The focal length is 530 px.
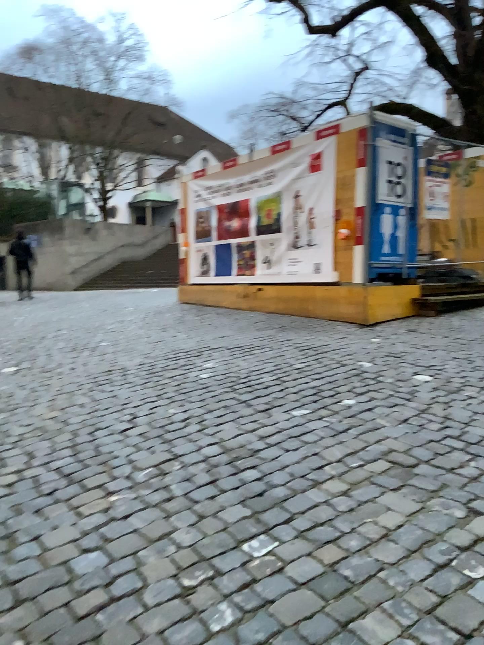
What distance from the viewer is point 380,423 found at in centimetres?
348

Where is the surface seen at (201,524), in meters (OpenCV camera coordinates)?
(-0.17, 0.92, 2.37)

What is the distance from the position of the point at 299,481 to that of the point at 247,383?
1804 millimetres

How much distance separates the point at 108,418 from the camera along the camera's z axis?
3.76 meters

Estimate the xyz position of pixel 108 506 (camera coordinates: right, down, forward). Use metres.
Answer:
(-0.63, 0.91, 2.55)

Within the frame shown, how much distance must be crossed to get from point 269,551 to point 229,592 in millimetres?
277

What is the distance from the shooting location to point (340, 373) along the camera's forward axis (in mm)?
4715

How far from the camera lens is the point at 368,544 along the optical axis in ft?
7.14

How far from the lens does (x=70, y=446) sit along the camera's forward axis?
330 centimetres

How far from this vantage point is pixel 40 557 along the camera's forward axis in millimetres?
2180

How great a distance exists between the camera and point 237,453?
122 inches

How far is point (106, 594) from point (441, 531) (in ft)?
4.49

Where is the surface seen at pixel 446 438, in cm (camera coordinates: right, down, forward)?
(123, 74, 320)

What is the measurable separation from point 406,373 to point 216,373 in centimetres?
166

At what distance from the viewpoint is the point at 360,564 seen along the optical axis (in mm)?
2045

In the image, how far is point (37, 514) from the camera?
252 cm

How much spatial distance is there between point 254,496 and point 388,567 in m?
0.76
